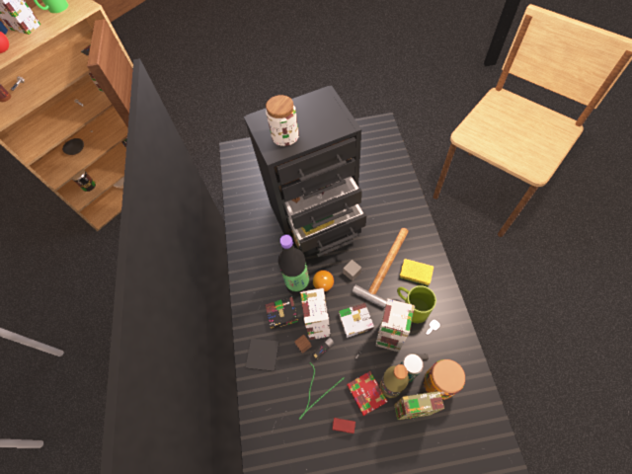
The spot at pixel (251, 194) vs the can at pixel (413, 365), which is nearer the lens?

The can at pixel (413, 365)

In this picture, how far from the camera is the box at pixel (366, 393), in meters? No need to be exact.

1.08 m

Could you check which is nearer to the camera, the spot at pixel (395, 295) or the spot at pixel (404, 383)?

The spot at pixel (404, 383)

Quick one: depth of the bottle at pixel (394, 381), in meters? No need to be exact.

0.95 m

Compare the depth of the spot at pixel (1, 116) and the spot at pixel (357, 395); which is closer to the camera?

The spot at pixel (357, 395)

How much farther off is the spot at pixel (193, 133) than the spot at pixel (266, 304), in meters? No need to be exact.

1.27 m

